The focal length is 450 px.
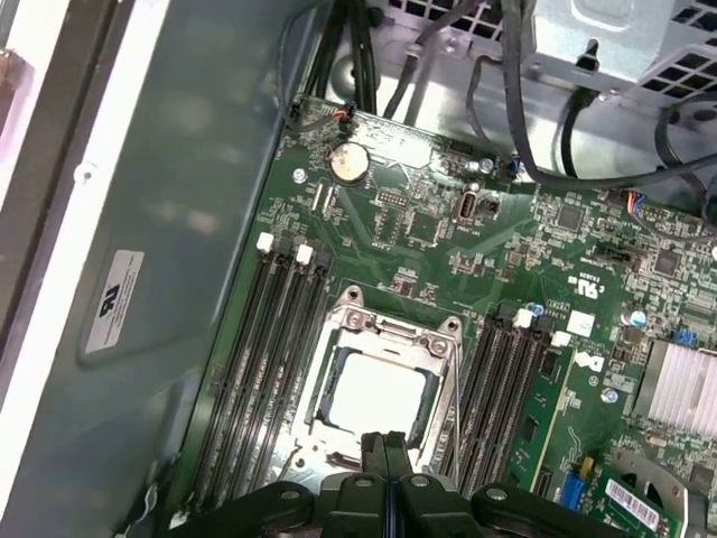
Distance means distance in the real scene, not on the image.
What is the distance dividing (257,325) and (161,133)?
130mm

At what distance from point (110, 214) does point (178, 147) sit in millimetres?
54

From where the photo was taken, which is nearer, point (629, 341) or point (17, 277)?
point (17, 277)

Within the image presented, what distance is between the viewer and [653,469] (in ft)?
0.631

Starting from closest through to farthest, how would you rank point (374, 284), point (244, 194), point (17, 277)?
point (17, 277) < point (244, 194) < point (374, 284)

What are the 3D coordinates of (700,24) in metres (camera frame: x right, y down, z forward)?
(0.152, -0.111, 0.194)

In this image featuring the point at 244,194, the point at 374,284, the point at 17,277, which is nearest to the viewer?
the point at 17,277

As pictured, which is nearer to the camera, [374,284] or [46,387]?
[46,387]

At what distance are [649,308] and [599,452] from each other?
83mm

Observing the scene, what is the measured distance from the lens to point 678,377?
0.229 metres

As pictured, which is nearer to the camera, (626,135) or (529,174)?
(529,174)

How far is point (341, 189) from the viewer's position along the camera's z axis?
0.241 metres

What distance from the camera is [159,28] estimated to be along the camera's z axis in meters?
0.089

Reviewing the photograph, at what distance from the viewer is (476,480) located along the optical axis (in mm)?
237

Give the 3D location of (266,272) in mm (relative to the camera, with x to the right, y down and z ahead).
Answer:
(-48, -1, 236)

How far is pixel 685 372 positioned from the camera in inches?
9.06

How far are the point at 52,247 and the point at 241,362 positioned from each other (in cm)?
15.9

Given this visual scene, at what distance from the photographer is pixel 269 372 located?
23.6 cm

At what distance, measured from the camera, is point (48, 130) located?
0.285 ft

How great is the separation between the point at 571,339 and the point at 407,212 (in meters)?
0.113

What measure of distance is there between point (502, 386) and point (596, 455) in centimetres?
6.6

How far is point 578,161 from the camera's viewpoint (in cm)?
25.4

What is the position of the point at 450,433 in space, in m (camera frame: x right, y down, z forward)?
(0.050, 0.085, 0.237)
